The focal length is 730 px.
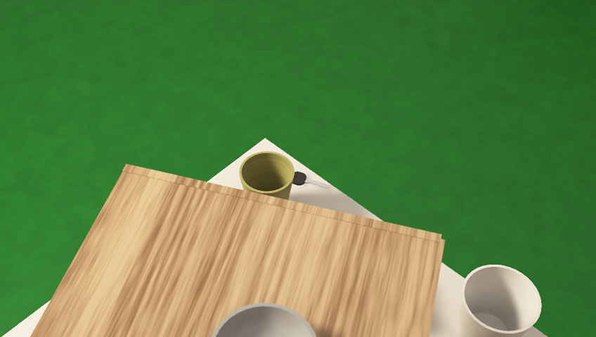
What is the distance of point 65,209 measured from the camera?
2.020 m

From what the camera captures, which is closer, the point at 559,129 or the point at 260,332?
the point at 260,332

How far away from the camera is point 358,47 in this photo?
8.203 feet

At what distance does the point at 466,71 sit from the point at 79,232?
132.9 cm

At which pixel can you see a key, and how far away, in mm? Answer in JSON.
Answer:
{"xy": [303, 180], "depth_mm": 995}

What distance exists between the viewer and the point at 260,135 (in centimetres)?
222.1

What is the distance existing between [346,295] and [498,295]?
0.337 metres

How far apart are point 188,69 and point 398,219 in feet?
2.873

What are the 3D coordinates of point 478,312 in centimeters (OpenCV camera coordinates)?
(21.3, 17.1, 86.7)

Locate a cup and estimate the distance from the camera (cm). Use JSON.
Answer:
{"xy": [497, 302], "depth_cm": 85.0}

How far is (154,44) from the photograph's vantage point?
2485 mm

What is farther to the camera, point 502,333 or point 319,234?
point 502,333

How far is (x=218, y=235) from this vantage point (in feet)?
1.990

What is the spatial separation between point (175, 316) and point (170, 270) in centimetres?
4.2

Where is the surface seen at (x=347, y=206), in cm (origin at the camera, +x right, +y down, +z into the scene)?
(6.6, 5.0, 97.2)

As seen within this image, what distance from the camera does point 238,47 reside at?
248.6cm

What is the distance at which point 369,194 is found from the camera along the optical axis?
6.822ft

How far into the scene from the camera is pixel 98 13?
101.87 inches

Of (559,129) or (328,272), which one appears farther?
(559,129)
